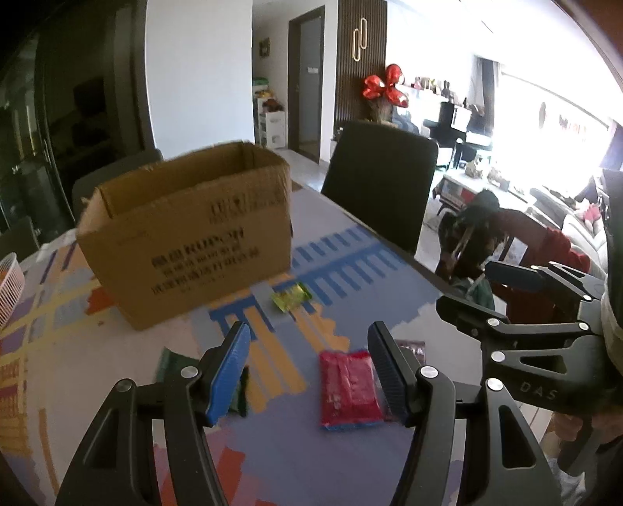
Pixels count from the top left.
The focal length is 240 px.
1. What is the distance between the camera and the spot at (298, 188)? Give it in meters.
about 0.523 meters
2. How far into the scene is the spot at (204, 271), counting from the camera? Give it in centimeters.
about 24.3 centimeters
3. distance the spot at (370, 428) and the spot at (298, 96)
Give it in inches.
about 146.8 inches
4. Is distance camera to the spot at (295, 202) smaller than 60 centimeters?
yep
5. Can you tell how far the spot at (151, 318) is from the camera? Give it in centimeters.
about 23.5 centimeters
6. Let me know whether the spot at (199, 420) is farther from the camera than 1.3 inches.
yep
